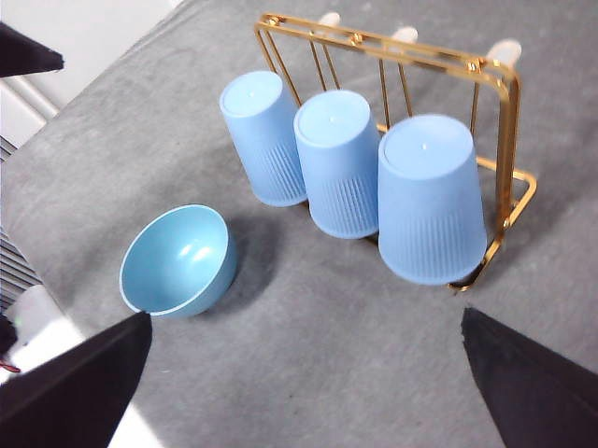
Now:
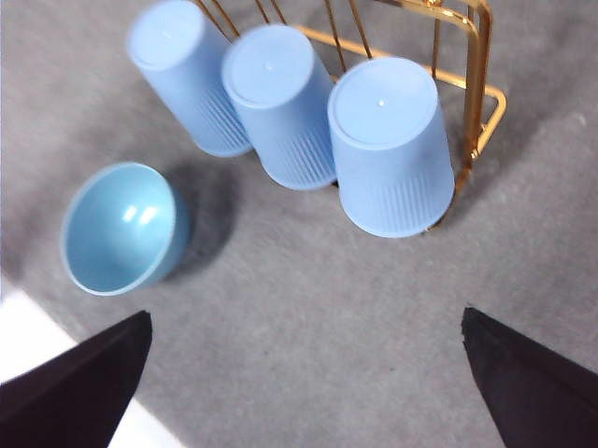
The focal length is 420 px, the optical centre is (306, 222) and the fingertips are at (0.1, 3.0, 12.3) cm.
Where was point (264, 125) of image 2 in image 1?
[322, 164]
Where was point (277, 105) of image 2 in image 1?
[335, 146]
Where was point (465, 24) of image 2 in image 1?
[499, 87]
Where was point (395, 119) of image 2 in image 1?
[435, 157]
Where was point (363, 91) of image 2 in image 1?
[410, 136]
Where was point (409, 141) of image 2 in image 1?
[447, 174]
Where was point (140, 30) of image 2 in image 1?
[231, 89]
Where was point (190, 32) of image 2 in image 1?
[271, 91]
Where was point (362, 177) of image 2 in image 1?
[402, 209]
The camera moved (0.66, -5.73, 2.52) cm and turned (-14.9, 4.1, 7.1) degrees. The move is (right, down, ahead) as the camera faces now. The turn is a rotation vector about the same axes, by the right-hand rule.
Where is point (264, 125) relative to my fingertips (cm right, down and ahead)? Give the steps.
Same point in image 1: (322, 164)
Lens distortion: small
Corrected for the turn = (322, 164) rotated by (14.9, -4.1, -7.1) degrees = (277, 46)
Shift in y = 46 − 125 = -79 px
Pixels from centre = 46 − 222 = -176 px
Depth = (focal length × move down − pixels from centre × move ahead) ÷ shift = (420 × (-5.73) − (-176) × 2.52) ÷ (-79) = (-2406.6 − (-443.52)) ÷ (-79) = -1963.08 ÷ (-79) = 24.8 cm
Right of the camera = (x − centre x) × depth ÷ focal length = (264 − 306) × 24.8 ÷ 420 = -2.5 cm
Down from the camera = (y − centre y) × depth ÷ focal length = (125 − 222) × 24.8 ÷ 420 = -5.7 cm
Offset = (right, down, depth) − fingertips = (-2.5, -5.7, 24.8) − (0.1, 3.0, 12.3) = (-2.6, -8.7, 12.5) cm
Between the fingers? no
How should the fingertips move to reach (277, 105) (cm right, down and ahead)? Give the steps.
Same point in image 1: (335, 146)
Lens distortion: small
Corrected for the turn = (335, 146) rotated by (14.9, -4.1, -7.1) degrees = (288, 24)
Shift in y = 24 − 105 = -81 px
Pixels from centre = 24 − 222 = -198 px
Depth = (focal length × move down − pixels from centre × move ahead) ÷ shift = (420 × (-5.73) − (-198) × 2.52) ÷ (-81) = (-2406.6 − (-498.96)) ÷ (-81) = -1907.64 ÷ (-81) = 23.6 cm
Right of the camera = (x − centre x) × depth ÷ focal length = (277 − 306) × 23.6 ÷ 420 = -1.6 cm
Down from the camera = (y − centre y) × depth ÷ focal length = (105 − 222) × 23.6 ÷ 420 = -6.6 cm
Offset = (right, down, depth) − fingertips = (-1.6, -6.6, 23.6) − (0.1, 3.0, 12.3) = (-1.7, -9.6, 11.3) cm
Between the fingers? no
